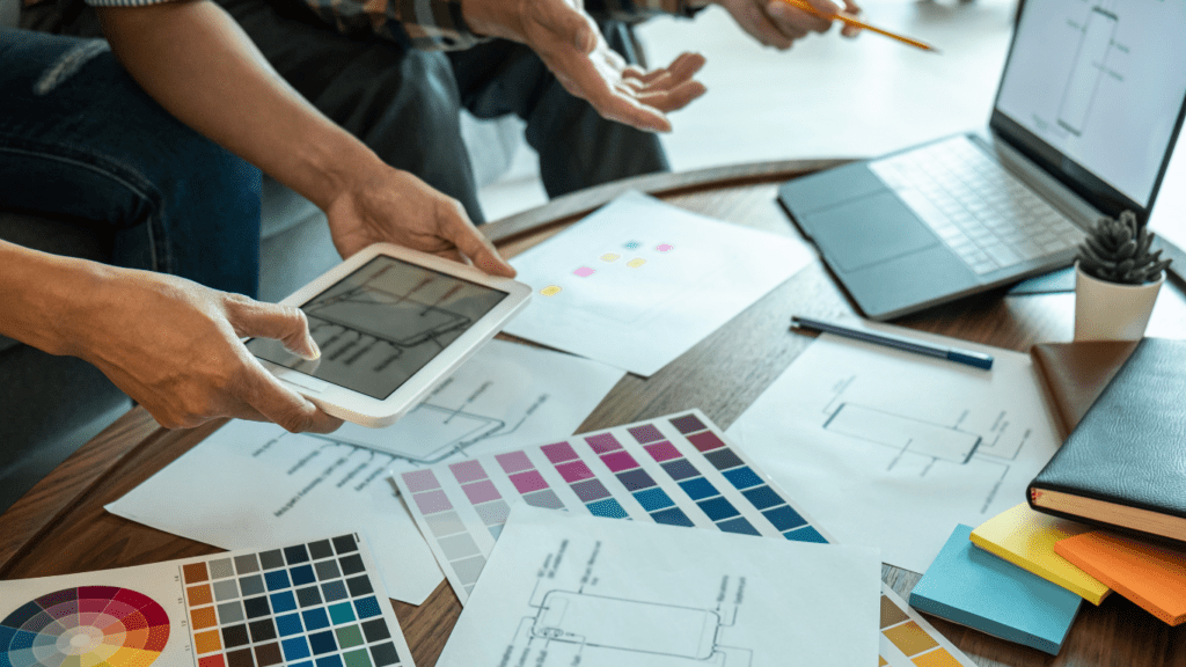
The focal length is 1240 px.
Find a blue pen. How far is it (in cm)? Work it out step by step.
Pixel: (898, 343)
Opposite edges: (791, 320), (990, 363)
Span in the image = sqrt((990 - 791)**2 + (363 - 320)**2) = 204 px
Actual span ~ 14.4 cm
Distance from the camera = focal length * actual span / span in the image = 1240 * 14.4 / 204 = 87.5 cm
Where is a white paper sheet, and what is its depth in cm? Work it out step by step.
Pixel: (352, 473)
Opposite edges: (107, 508), (620, 376)
Span in the image = sqrt((620 - 107)**2 + (508 - 376)**2) = 530 px
Actual span ~ 33.2 cm
Distance from the camera = focal length * actual span / span in the image = 1240 * 33.2 / 530 = 77.7 cm
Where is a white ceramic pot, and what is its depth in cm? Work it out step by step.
Pixel: (1112, 307)
Opposite edges: (1075, 308), (1151, 306)
Span in the image = sqrt((1151 - 1075)**2 + (308 - 306)**2) = 76 px
Actual span ~ 5.2 cm
Distance from the camera = focal length * actual span / span in the image = 1240 * 5.2 / 76 = 84.8 cm
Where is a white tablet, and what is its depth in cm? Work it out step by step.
Pixel: (389, 331)
Opposite edges: (276, 374), (522, 284)
Span in the image = sqrt((522 - 276)**2 + (374 - 284)**2) = 262 px
Actual span ~ 17.5 cm
Distance from the camera = focal length * actual span / span in the image = 1240 * 17.5 / 262 = 82.8 cm
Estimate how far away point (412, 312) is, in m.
0.85
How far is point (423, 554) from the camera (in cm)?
71.5
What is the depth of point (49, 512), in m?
0.74
